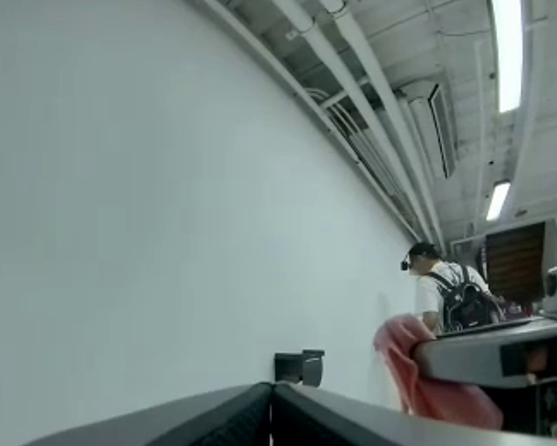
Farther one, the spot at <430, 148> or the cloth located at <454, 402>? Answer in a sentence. The spot at <430, 148> is the more distant one.
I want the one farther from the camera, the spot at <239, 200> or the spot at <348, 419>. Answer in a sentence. That would be the spot at <239, 200>.
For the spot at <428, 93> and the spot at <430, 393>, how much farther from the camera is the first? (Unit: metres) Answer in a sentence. The spot at <428, 93> sits 1.497 m further back.
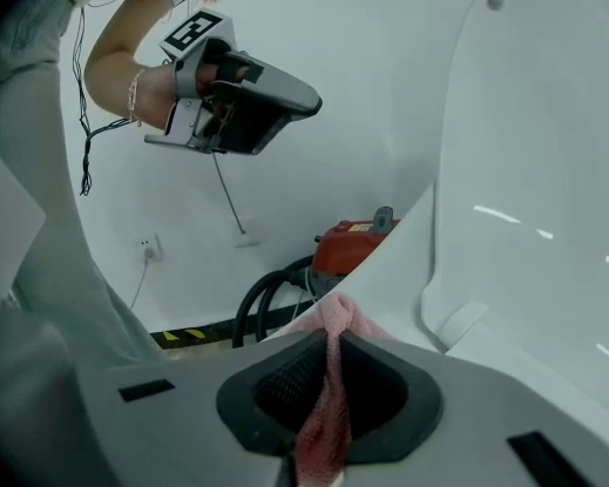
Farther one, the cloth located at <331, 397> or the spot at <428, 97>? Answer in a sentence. The spot at <428, 97> is the more distant one.
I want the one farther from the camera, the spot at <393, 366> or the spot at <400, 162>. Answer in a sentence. That would be the spot at <400, 162>.
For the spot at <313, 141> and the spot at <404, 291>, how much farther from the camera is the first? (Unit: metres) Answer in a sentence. The spot at <313, 141> sits 0.396 m further back.
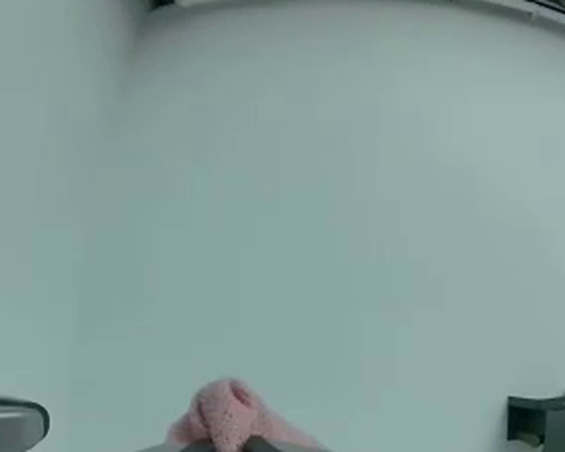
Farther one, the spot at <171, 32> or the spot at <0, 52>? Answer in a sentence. The spot at <171, 32> is the more distant one.
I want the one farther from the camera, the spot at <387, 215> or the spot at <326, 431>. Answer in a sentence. That would be the spot at <387, 215>.
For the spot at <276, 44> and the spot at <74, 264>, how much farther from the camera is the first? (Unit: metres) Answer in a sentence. The spot at <276, 44> sits 0.342 m further back.
